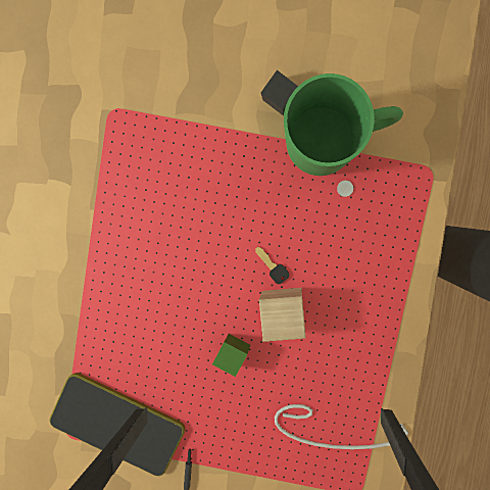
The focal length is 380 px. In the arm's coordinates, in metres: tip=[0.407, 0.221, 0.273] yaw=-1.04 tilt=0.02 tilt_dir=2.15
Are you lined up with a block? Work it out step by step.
Block: at (282, 314)
Spot straight below the gripper: (283, 280)
Offset right in the picture: about 0.000 m
Offset up in the picture: about -0.028 m
Picture right, in the arm's axes = (cos(yaw), sin(yaw)) = (cos(-1.04), sin(-1.04)) = (0.506, -0.862)
Picture up, in the arm's axes = (-sin(yaw), cos(yaw)) = (0.862, 0.506)
Move = offset right * picture right + offset up * picture up = 0.000 * (0.506, -0.862) + (-0.028) * (0.862, 0.506) = (-0.024, -0.014) m
Target = tip + move = (0.407, 0.221) + (-0.024, -0.014) = (0.383, 0.207) m
Distance to move = sqrt((-0.024)^2 + (-0.014)^2) = 0.028 m
Lined up (within 0.02 m)? 0.028 >= 0.02, so no
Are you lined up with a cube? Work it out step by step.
Cube: at (232, 354)
Spot straight below the gripper: (283, 280)
Offset right in the picture: about -0.058 m
Offset up in the picture: about -0.079 m
Picture right, in the arm's axes = (cos(yaw), sin(yaw)) = (cos(-1.04), sin(-1.04)) = (0.506, -0.862)
Picture up, in the arm's axes = (-sin(yaw), cos(yaw)) = (0.862, 0.506)
Move = offset right * picture right + offset up * picture up = -0.058 * (0.506, -0.862) + (-0.079) * (0.862, 0.506) = (-0.097, 0.010) m
Target = tip + move = (0.407, 0.221) + (-0.097, 0.010) = (0.310, 0.231) m
Distance to move = sqrt((-0.097)^2 + 0.010^2) = 0.098 m
Lined up (within 0.02 m)? 0.098 >= 0.02, so no
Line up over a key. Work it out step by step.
Key: at (274, 267)
Spot straight below the gripper: (283, 280)
Offset right in the picture: about -0.011 m
Offset up in the picture: about 0.016 m
Picture right, in the arm's axes = (cos(yaw), sin(yaw)) = (cos(-1.04), sin(-1.04)) = (0.506, -0.862)
Picture up, in the arm's axes = (-sin(yaw), cos(yaw)) = (0.862, 0.506)
Move = offset right * picture right + offset up * picture up = -0.011 * (0.506, -0.862) + 0.016 * (0.862, 0.506) = (0.008, 0.018) m
Target = tip + move = (0.407, 0.221) + (0.008, 0.018) = (0.415, 0.239) m
Distance to move = sqrt(0.008^2 + 0.018^2) = 0.01970 m
Lined up already (within 0.02 m)? 0.01970 < 0.02, so yes
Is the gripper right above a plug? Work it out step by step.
Plug: at (188, 471)
Spot straight below the gripper: (283, 280)
Offset right in the picture: about -0.118 m
Offset up in the picture: about -0.235 m
Picture right, in the arm's axes = (cos(yaw), sin(yaw)) = (cos(-1.04), sin(-1.04)) = (0.506, -0.862)
Picture up, in the arm's axes = (-sin(yaw), cos(yaw)) = (0.862, 0.506)
Move = offset right * picture right + offset up * picture up = -0.118 * (0.506, -0.862) + (-0.235) * (0.862, 0.506) = (-0.262, -0.017) m
Target = tip + move = (0.407, 0.221) + (-0.262, -0.017) = (0.145, 0.204) m
Distance to move = sqrt((-0.262)^2 + (-0.017)^2) = 0.263 m
Lined up (within 0.02 m)? 0.263 >= 0.02, so no
